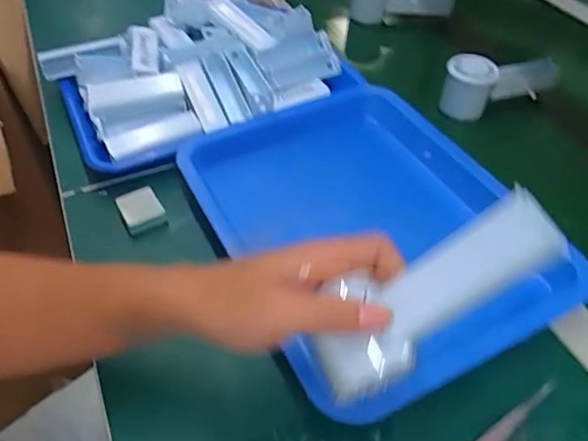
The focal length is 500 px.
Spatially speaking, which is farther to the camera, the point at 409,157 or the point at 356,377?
the point at 409,157

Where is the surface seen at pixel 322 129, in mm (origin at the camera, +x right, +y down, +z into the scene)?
(31, -99, 546)

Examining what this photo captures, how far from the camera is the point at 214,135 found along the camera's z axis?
533 millimetres

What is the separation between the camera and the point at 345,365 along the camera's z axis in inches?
10.94

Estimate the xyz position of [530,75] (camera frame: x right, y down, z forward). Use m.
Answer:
(0.281, -0.173, 0.607)

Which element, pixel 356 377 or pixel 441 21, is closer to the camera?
pixel 356 377

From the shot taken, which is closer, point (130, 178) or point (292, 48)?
point (130, 178)

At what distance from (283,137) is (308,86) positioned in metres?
0.086

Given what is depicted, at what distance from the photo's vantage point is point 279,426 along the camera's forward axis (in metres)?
0.364

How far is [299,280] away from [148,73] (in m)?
0.389

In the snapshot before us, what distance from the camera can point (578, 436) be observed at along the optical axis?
35.4 cm

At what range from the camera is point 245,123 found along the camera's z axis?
0.547 meters

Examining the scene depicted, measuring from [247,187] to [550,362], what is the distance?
0.332m

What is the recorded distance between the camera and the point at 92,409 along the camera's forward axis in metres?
0.532

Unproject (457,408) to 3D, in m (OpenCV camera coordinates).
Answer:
(0.114, 0.131, 0.354)

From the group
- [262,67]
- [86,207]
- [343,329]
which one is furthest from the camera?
[262,67]

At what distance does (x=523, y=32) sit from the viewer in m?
0.852

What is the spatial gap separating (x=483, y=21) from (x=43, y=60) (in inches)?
26.27

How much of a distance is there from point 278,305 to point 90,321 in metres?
0.130

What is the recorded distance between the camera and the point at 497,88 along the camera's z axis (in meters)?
0.601

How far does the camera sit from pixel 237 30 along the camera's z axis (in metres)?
0.605

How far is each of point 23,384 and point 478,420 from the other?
0.474m

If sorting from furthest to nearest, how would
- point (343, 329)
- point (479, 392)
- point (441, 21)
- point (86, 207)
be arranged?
point (441, 21) > point (86, 207) > point (479, 392) > point (343, 329)
